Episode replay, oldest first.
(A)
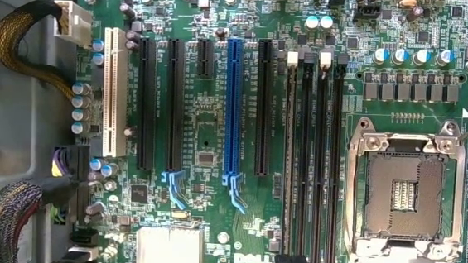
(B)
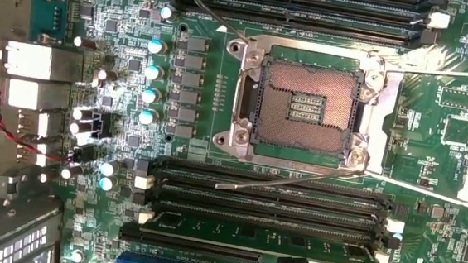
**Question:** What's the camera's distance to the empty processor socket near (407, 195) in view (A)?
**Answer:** 0.219 meters.

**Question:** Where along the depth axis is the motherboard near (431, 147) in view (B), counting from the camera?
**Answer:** 0.197 meters.

